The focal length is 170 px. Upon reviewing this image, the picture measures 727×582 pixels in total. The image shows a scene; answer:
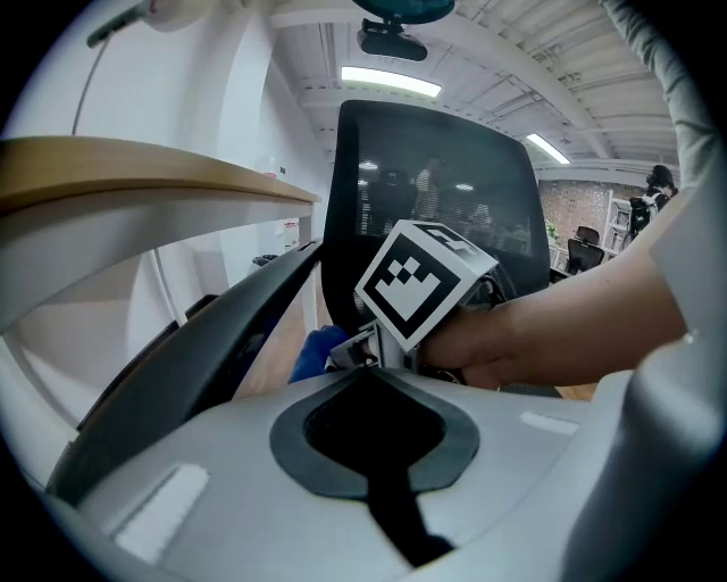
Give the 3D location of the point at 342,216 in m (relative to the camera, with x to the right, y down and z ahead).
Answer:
(-0.034, -0.106, 0.253)

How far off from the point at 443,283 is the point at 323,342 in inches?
7.43

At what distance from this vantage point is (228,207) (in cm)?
17.4

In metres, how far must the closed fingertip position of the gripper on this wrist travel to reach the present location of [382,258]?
0.072

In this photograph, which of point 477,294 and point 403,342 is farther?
point 477,294

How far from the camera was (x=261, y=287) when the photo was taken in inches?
4.14

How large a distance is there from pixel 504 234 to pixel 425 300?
13.56 inches

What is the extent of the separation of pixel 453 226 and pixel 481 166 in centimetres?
16.8

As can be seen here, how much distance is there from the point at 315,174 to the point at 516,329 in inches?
194.79

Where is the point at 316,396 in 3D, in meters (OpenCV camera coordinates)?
(-0.023, 0.053, 0.072)

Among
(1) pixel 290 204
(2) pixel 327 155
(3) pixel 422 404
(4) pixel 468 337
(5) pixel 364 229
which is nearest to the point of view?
(3) pixel 422 404

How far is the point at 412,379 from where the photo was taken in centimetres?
8.7

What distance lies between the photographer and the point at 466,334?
3.82 inches

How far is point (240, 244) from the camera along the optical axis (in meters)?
1.186

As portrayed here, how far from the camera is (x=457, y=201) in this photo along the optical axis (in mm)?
287

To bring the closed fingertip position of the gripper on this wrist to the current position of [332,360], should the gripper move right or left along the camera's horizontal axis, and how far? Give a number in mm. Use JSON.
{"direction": "left", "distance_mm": 48}

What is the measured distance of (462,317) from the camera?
0.103 m

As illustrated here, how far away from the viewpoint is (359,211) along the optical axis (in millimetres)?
260

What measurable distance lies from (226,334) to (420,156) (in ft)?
1.262

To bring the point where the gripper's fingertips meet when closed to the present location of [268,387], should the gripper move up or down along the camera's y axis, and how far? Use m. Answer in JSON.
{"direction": "down", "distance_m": 0.409}

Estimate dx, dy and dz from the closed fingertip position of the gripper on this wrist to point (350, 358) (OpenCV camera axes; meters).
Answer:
(-0.022, 0.022, 0.057)

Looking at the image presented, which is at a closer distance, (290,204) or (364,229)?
(364,229)

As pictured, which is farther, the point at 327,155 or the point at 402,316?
the point at 327,155

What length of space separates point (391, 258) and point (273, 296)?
0.257ft

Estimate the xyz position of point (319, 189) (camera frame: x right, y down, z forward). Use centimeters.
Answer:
(-127.0, -273.1, 443.9)

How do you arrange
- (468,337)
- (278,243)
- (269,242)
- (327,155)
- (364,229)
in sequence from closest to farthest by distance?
(468,337) → (364,229) → (269,242) → (278,243) → (327,155)

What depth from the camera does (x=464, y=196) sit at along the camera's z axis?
286 mm
